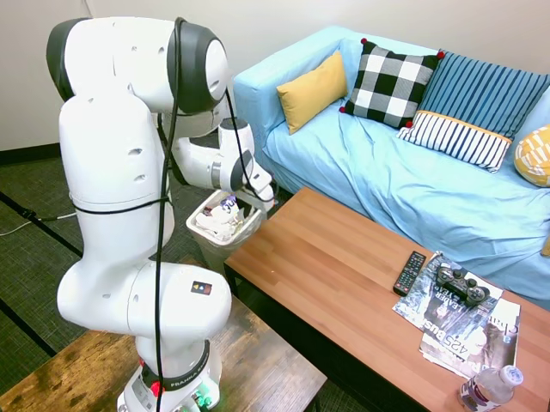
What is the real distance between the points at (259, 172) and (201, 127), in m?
0.328
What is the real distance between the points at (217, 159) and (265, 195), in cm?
19.2
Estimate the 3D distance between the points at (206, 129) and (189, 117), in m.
0.036
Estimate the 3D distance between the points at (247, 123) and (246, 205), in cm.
27.7
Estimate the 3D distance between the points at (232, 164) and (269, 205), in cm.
21.4
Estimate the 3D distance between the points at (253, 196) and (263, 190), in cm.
4.5
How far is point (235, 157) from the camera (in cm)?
77.7
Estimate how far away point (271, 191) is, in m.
0.931
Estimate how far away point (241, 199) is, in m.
1.010
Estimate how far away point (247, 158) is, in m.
0.786
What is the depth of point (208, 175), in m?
0.780
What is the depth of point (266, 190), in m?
0.919
